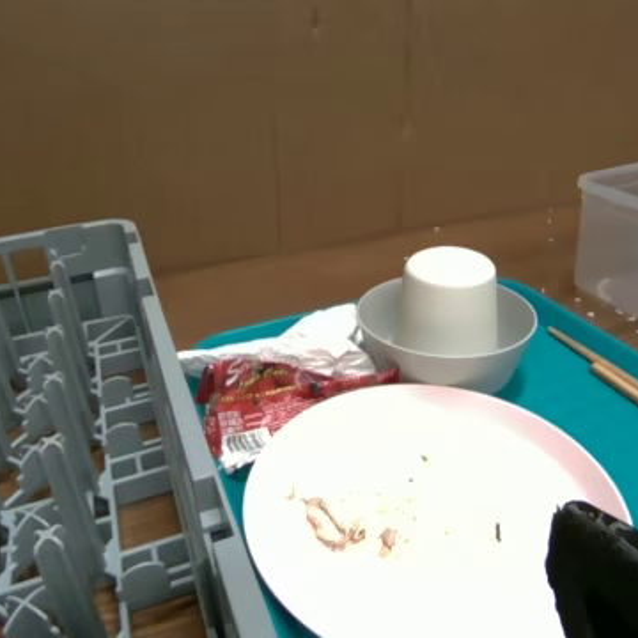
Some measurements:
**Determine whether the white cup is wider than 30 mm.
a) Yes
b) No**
a)

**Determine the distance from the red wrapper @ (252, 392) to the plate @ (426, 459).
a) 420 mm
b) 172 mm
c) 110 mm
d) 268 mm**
c)

